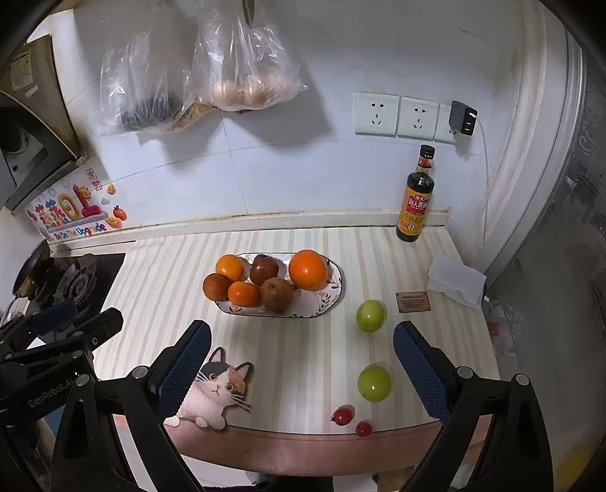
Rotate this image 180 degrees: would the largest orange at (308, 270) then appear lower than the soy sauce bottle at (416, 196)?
No
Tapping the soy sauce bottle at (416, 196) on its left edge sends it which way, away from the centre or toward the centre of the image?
Away from the centre
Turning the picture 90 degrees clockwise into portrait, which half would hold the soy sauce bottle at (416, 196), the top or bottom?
Bottom
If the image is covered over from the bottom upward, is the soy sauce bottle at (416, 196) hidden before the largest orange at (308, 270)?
No
